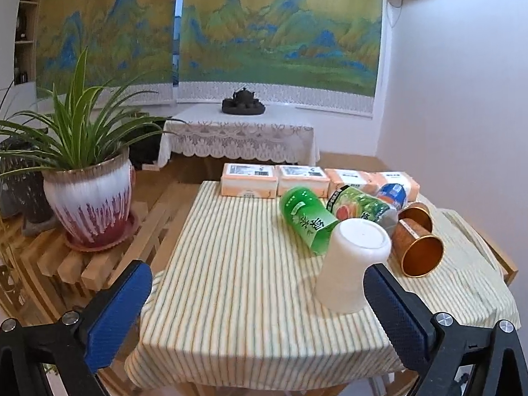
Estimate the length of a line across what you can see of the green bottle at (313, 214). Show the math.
True size ≈ 6.3 cm
Opposite edges: (294, 232), (324, 205)
Apparent size = sqrt((324 - 294)^2 + (232 - 205)^2) = 40 px
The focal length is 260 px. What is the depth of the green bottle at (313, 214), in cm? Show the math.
Distance = focal length * true size / apparent size = 260 * 6.3 / 40 = 41.0 cm
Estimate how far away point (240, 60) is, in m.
1.668
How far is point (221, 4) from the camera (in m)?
1.477
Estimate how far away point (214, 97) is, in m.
1.777
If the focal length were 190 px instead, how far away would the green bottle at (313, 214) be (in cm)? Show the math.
Distance = focal length * true size / apparent size = 190 * 6.3 / 40 = 29.9 cm
